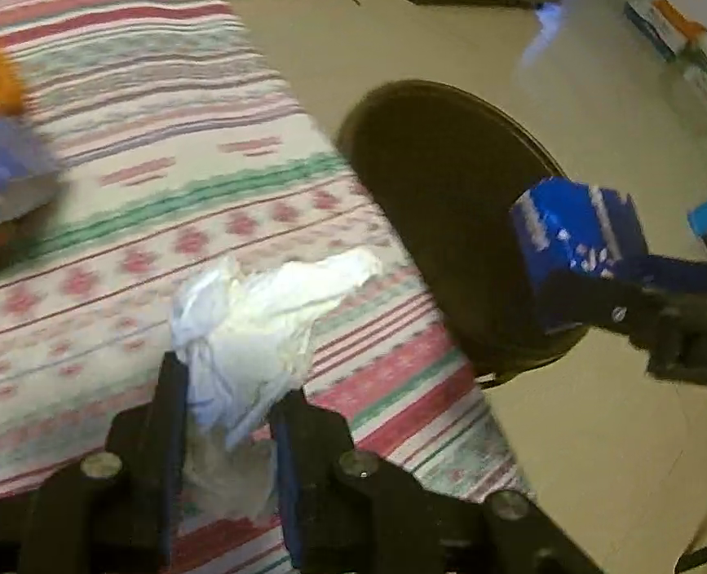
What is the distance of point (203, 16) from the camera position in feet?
0.983

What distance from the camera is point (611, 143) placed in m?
1.227

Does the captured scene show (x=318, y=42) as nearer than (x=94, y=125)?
No

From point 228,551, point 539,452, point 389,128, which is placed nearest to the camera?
point 228,551

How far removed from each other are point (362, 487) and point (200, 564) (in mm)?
120

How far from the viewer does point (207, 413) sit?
0.108 m

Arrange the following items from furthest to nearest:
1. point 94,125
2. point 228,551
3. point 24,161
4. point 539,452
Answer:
point 539,452, point 94,125, point 228,551, point 24,161

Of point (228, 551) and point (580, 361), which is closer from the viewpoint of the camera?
point (228, 551)

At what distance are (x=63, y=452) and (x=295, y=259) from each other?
5.30 inches

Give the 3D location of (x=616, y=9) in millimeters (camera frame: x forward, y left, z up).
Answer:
(2190, -1552, 1422)

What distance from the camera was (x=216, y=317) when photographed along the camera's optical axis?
0.115 metres

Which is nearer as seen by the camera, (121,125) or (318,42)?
(121,125)

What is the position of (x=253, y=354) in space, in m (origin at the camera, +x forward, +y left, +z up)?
(0.111, 0.022, -0.015)

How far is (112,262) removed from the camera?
196 millimetres

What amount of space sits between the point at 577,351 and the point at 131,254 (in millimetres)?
768

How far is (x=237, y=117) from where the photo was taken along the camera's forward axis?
0.874 ft

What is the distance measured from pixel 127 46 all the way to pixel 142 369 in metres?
0.196

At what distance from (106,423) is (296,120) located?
20.1 cm

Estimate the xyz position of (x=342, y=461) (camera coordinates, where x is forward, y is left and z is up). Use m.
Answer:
(0.085, 0.001, -0.030)

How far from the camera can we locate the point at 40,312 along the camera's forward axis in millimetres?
173

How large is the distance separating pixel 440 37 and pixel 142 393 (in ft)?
3.612

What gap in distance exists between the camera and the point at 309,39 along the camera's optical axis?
33.18 inches

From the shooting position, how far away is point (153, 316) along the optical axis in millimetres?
194
